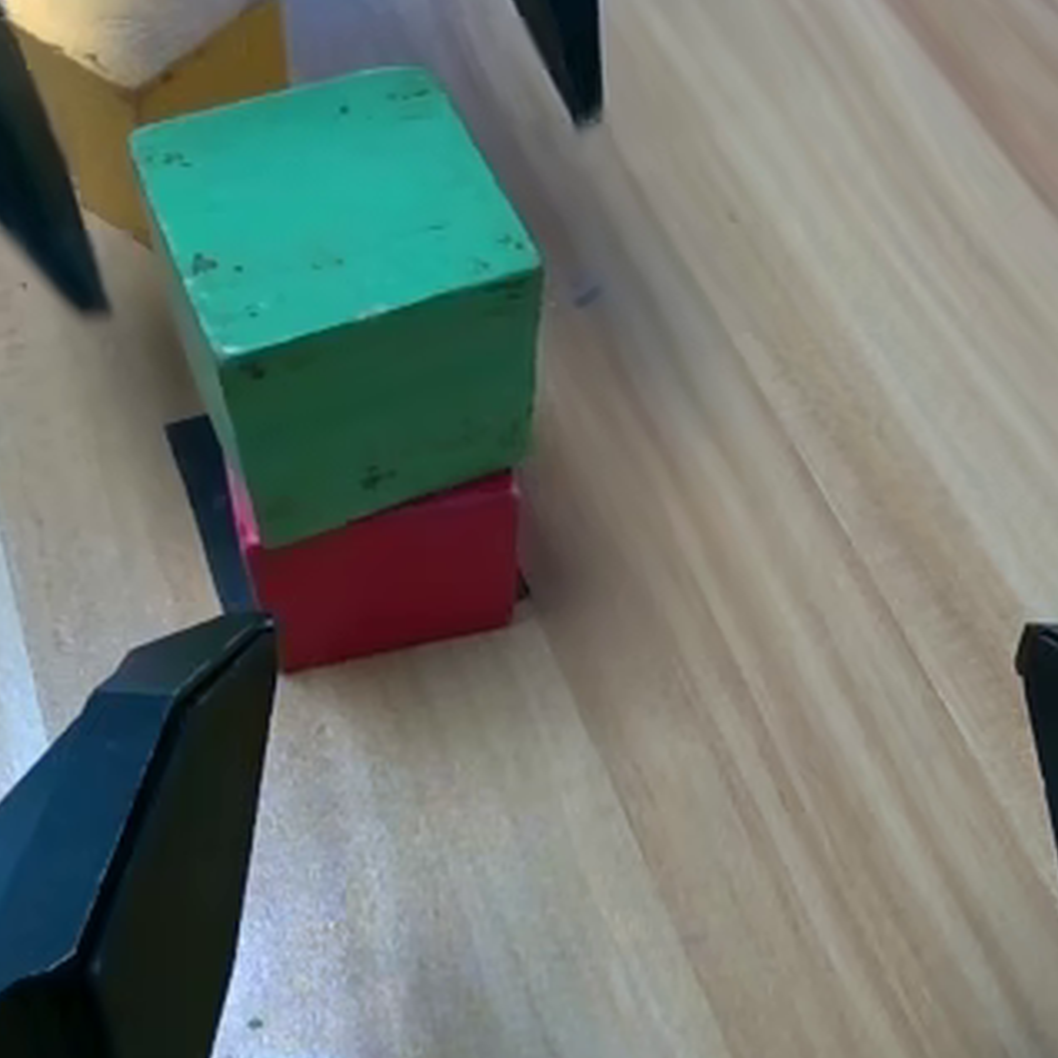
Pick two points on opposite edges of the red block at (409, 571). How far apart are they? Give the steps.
True size: about 4.1 cm
Edge pixels: (250, 577), (519, 567)
Size in the image = sqrt((519 - 250)^2 + (577 - 567)^2) = 269 px
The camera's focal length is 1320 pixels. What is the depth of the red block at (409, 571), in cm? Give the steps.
Distance from the camera = focal length * true size / size in the image = 1320 * 4.1 / 269 = 20.1 cm
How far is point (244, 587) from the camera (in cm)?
21.7
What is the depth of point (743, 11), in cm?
30.0
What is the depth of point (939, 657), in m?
0.22
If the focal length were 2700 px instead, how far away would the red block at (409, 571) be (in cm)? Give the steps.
Distance from the camera = focal length * true size / size in the image = 2700 * 4.1 / 269 = 41.2 cm
